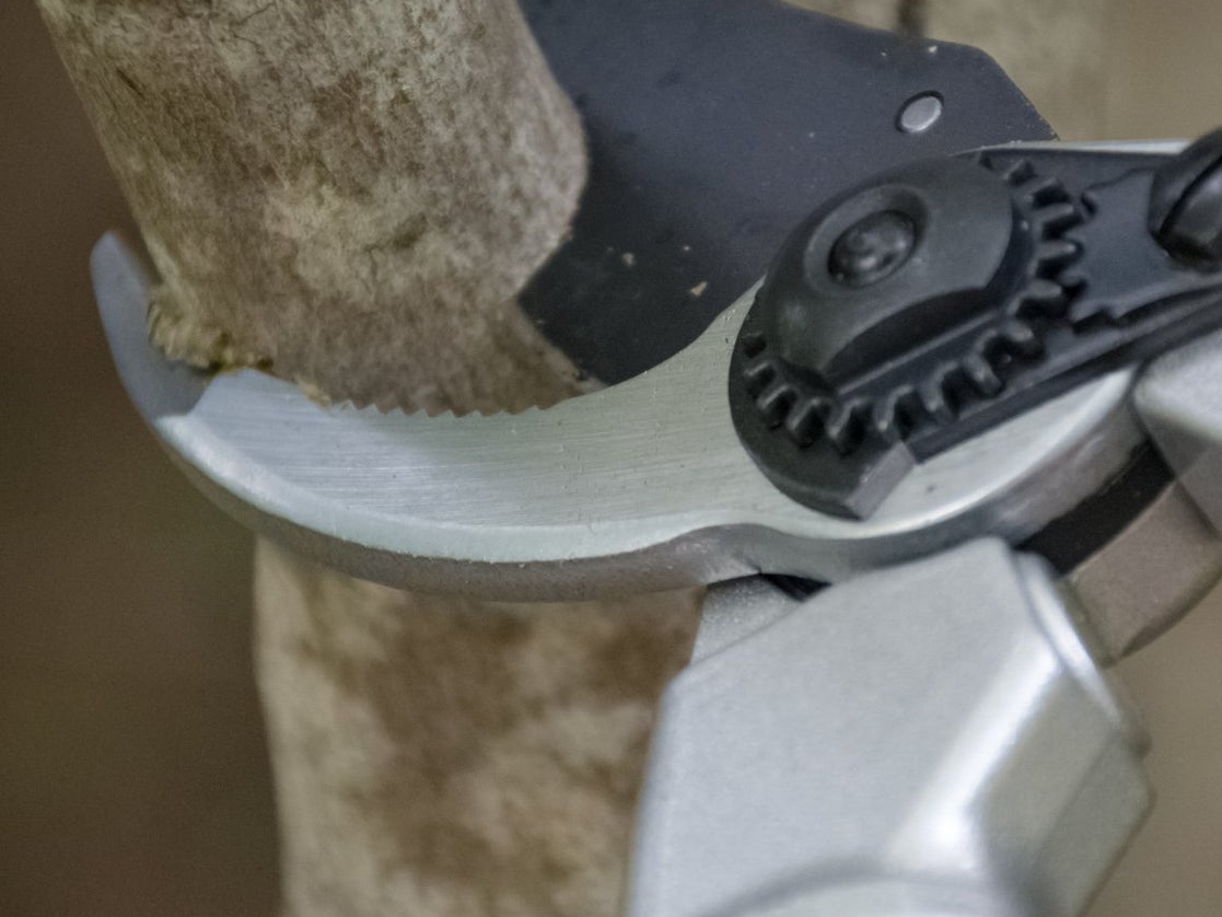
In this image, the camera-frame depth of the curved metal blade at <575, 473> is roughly 27.9 centimetres.
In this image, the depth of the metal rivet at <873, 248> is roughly 26.5 centimetres.
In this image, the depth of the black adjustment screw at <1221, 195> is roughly 25.5 centimetres.
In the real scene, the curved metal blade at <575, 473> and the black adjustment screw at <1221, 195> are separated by 6.9 centimetres, point to point.
